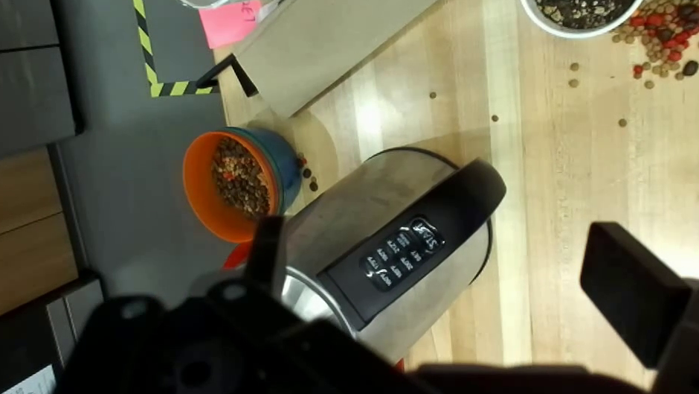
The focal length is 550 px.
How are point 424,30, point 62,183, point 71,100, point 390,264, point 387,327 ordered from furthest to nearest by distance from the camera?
point 62,183, point 71,100, point 424,30, point 387,327, point 390,264

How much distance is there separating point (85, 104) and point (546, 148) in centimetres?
221.0

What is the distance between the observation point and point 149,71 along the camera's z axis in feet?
6.497

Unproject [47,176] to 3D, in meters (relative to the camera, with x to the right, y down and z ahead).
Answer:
(-1.285, -0.089, 2.295)

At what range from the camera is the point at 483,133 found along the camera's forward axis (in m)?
0.478

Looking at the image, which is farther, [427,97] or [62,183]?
[62,183]

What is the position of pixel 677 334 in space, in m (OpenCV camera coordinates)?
(0.057, 0.024, 0.098)

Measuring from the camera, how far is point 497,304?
52.7 centimetres

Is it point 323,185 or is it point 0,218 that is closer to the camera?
point 323,185

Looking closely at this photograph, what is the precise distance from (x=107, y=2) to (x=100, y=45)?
7.04 inches

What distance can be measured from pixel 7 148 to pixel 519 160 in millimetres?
2082

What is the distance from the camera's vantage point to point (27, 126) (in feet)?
6.726

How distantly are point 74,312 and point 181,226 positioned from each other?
70.5cm

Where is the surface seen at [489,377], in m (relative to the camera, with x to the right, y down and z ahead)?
(0.024, 0.031, 0.095)

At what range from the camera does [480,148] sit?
1.584ft

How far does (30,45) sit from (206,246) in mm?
1009

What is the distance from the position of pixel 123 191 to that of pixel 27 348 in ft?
2.374

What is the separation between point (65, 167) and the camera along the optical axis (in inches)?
96.51

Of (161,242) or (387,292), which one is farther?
(161,242)

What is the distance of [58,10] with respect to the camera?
2.132 meters

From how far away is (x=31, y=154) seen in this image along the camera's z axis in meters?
2.222

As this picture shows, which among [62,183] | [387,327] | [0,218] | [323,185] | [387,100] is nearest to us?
[387,327]

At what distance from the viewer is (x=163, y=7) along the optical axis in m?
1.837
